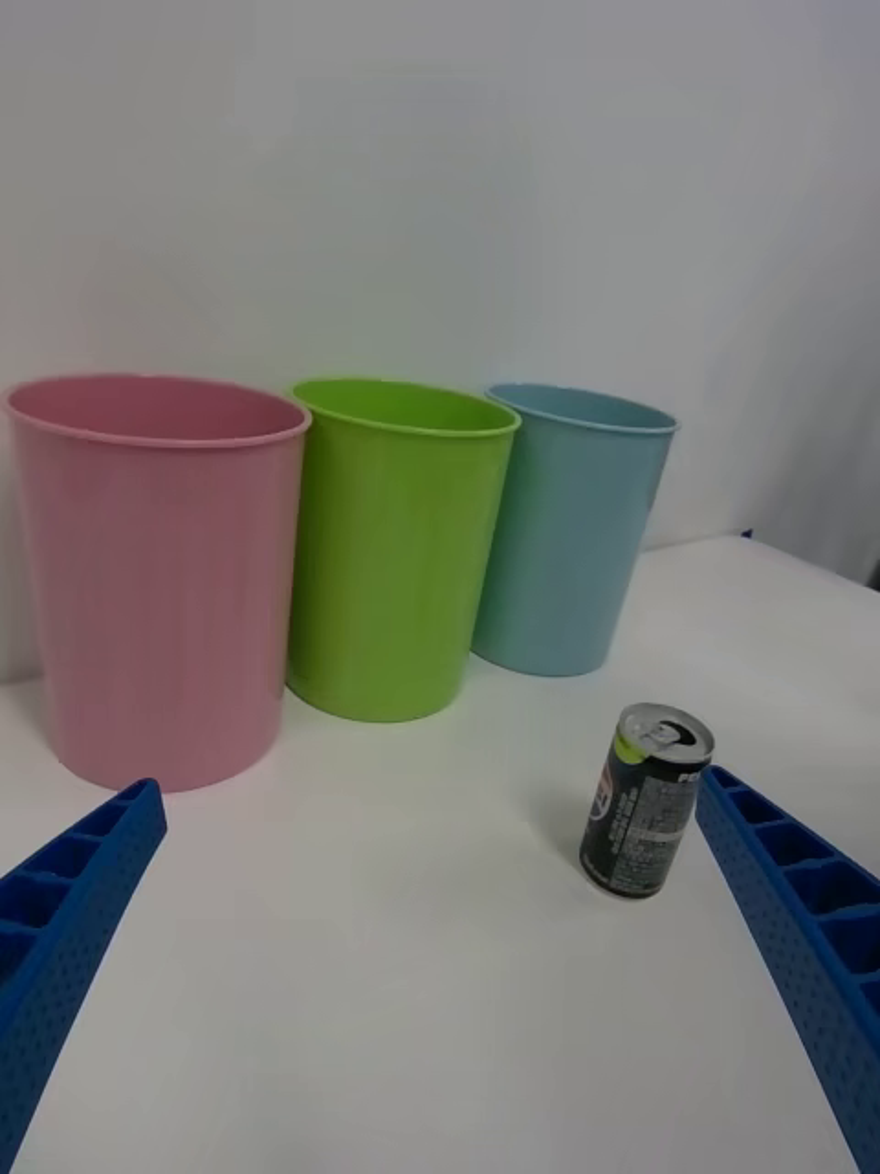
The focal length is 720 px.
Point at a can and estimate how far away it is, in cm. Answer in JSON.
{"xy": [642, 804], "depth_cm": 38.1}
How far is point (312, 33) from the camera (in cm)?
46.2
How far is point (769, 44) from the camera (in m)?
0.694
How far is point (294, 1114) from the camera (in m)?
0.279
